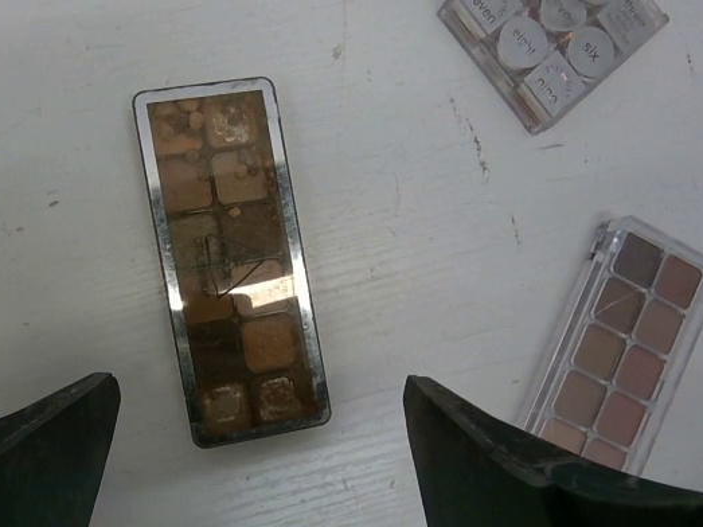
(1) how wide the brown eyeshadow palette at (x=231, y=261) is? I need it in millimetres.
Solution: About 52 mm across.
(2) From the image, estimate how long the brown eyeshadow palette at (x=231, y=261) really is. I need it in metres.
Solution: Estimated 0.130 m.
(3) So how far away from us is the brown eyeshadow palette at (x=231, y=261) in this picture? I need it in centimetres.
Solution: Looks like 19.4 cm.
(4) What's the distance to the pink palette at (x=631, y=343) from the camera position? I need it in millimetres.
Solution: It's roughly 218 mm from the lens.
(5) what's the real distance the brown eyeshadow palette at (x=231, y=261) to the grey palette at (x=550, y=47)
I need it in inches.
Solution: Around 6.2 in, point to point.
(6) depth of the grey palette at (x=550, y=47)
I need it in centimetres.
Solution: It's 21.3 cm away.
